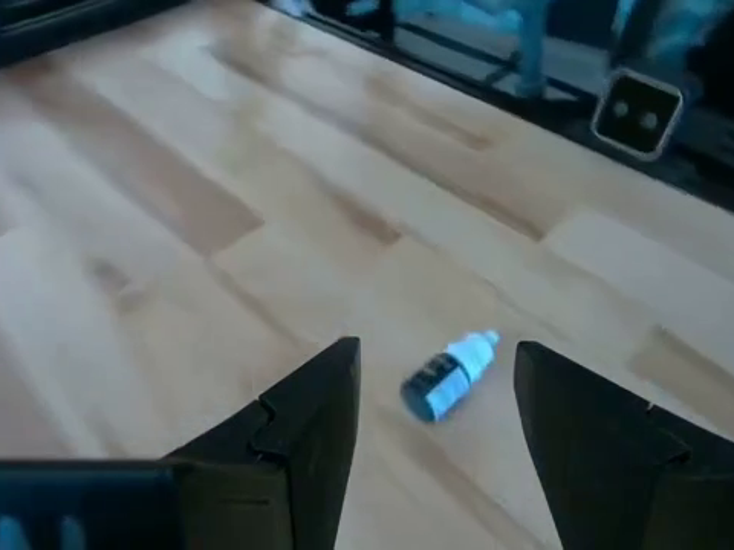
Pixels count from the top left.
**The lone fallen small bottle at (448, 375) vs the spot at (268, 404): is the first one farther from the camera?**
Yep

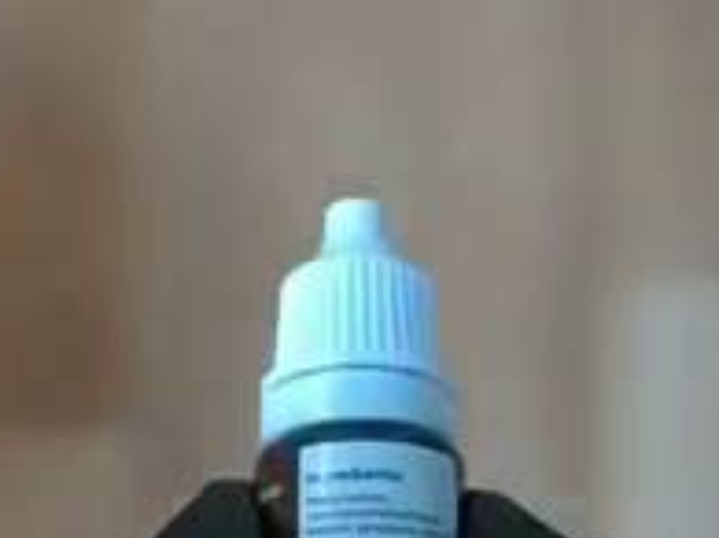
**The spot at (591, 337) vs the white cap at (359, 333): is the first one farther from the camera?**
Yep

